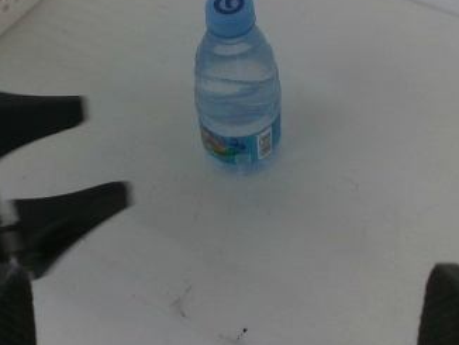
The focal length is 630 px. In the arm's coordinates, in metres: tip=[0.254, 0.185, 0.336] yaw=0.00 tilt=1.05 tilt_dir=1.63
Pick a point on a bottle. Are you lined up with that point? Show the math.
Bottle: pixel (237, 88)
Going straight down, the gripper lands: below the picture
Gap right in the picture ≈ 0.006 m
Gap up in the picture ≈ 0.266 m
Picture right, in the arm's axes = (cos(yaw), sin(yaw)) = (cos(0.00), sin(0.00)) = (1.000, 0.000)
Picture up, in the arm's axes = (-sin(yaw), cos(yaw)) = (0.000, 1.000)
Move = gap right · picture right + gap up · picture up = 0.006 · (1.000, 0.000) + 0.266 · (0.000, 1.000) = (0.006, 0.266) m
Goal = tip + move = (0.254, 0.185) + (0.006, 0.266) = (0.260, 0.451) m
Distance to move = √(0.006² + 0.266²) = 0.266 m
Lined up (within 0.02 m)? 0.266 ≥ 0.02, so no
